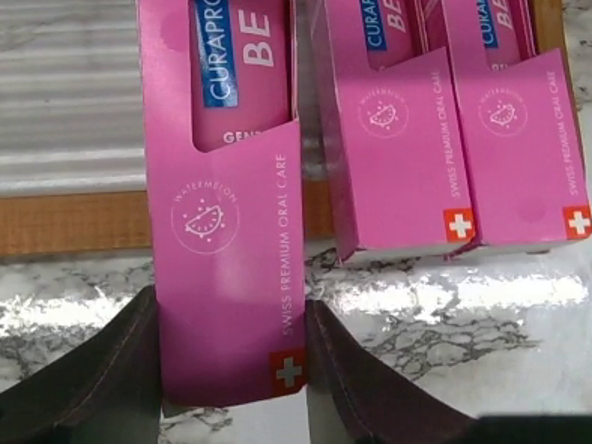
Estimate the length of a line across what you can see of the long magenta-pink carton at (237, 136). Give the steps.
True span ≈ 3.4 cm
Edge pixels: (146, 140), (299, 134)
Apparent span = √((299 − 146)² + (140 − 134)²) = 153 px
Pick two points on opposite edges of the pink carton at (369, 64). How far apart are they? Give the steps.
True span ≈ 4.1 cm
Edge pixels: (317, 72), (446, 54)
Apparent span = √((446 − 317)² + (72 − 54)²) = 130 px
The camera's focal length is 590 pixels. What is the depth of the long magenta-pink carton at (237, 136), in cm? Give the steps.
Depth = focal length × true span / apparent span = 590 × 3.4 / 153 = 13.1 cm
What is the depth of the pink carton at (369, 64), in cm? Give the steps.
Depth = focal length × true span / apparent span = 590 × 4.1 / 130 = 18.6 cm
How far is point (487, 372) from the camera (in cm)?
22.7
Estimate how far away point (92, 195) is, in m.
0.20
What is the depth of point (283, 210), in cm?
13.2
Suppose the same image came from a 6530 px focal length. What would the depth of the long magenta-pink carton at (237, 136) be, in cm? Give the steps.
Depth = focal length × true span / apparent span = 6530 × 3.4 / 153 = 145.1 cm
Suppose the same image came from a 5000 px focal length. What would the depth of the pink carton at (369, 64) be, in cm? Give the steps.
Depth = focal length × true span / apparent span = 5000 × 4.1 / 130 = 157.7 cm
